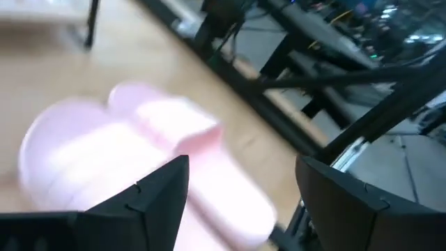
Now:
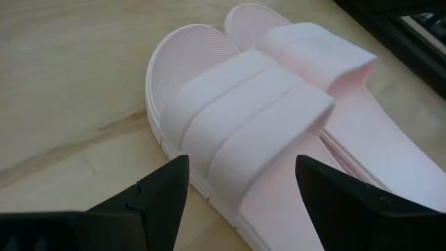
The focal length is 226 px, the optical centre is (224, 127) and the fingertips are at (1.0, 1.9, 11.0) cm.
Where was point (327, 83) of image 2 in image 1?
[173, 146]
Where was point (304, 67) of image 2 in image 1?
[158, 135]
